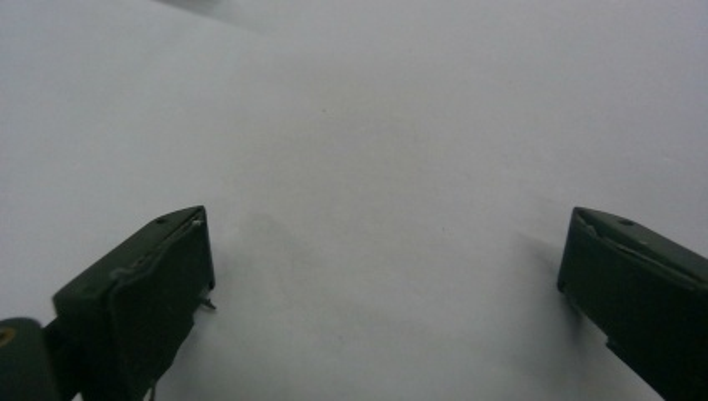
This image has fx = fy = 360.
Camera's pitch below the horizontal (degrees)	65 degrees
